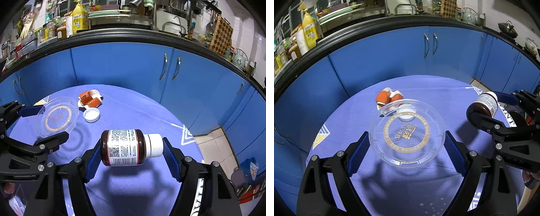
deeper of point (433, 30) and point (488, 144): Point (433, 30)
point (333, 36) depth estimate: 0.18 metres
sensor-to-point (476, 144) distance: 0.16 metres
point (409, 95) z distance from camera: 0.26 metres
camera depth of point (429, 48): 0.39 metres
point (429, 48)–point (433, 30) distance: 0.09 metres
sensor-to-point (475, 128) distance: 0.18 metres
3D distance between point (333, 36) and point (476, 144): 0.44 metres
